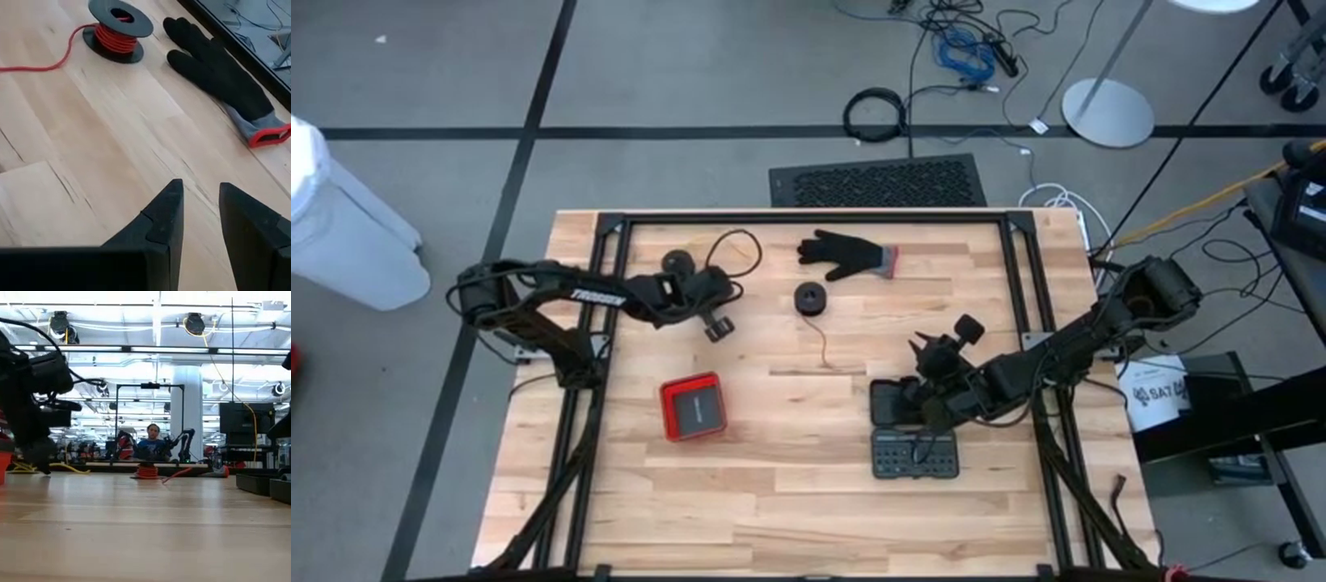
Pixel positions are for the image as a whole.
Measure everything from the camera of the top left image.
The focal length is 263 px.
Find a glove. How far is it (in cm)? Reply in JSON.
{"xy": [221, 73], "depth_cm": 32.0}
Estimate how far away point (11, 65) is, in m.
0.21
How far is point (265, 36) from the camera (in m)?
3.05
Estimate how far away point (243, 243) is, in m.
0.08
